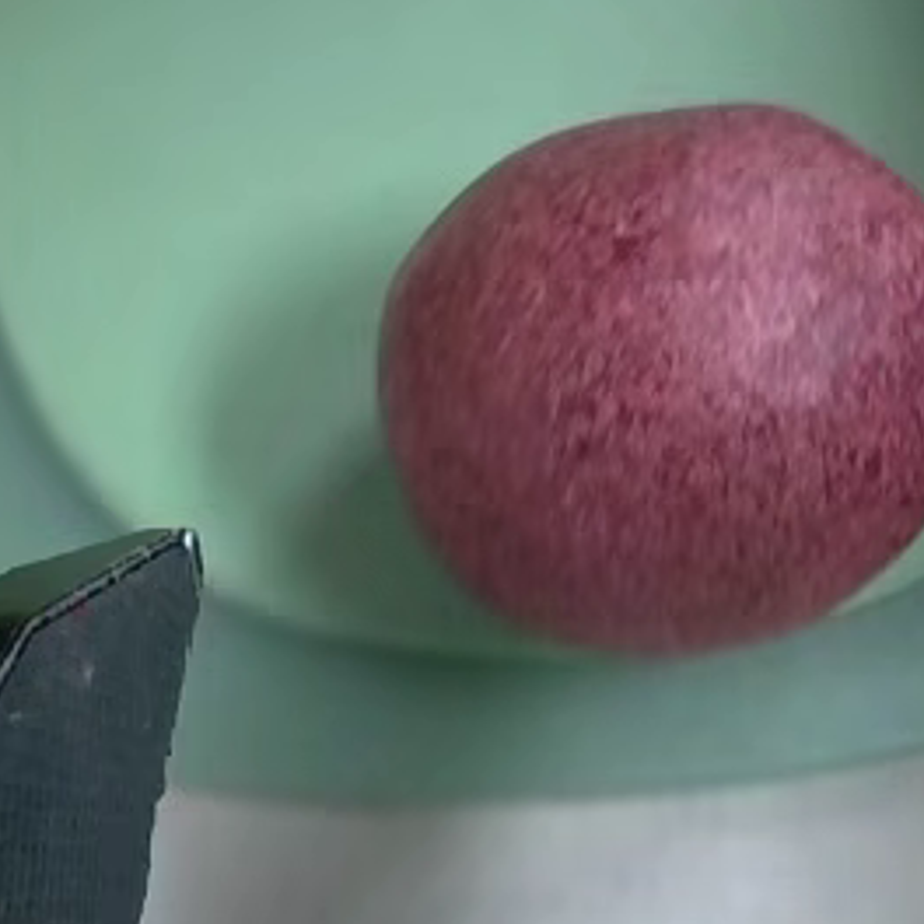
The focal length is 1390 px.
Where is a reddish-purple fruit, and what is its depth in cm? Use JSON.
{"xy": [684, 376], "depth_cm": 12.2}
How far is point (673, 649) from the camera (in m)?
0.142
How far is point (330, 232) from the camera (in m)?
0.183
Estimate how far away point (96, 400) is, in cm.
17.2
